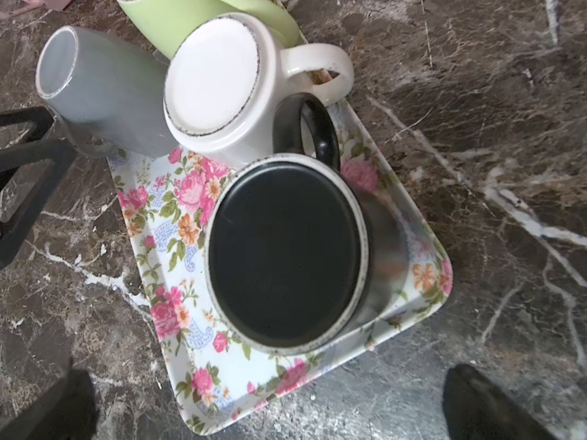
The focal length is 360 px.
Where is the grey mug near 98,78 relative to my fingertips, in my own frame? I need it in millimetres.
Answer: It's 119 mm to the left, 33 mm up and 196 mm forward.
Is the floral tray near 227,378 less than 100 mm from where the fingers end? Write 1 for yes and 0 for no.
Answer: 0
how much distance between gripper fingers and the black mug near 306,257
I need it in millimetres.
Answer: My estimate: 59 mm.
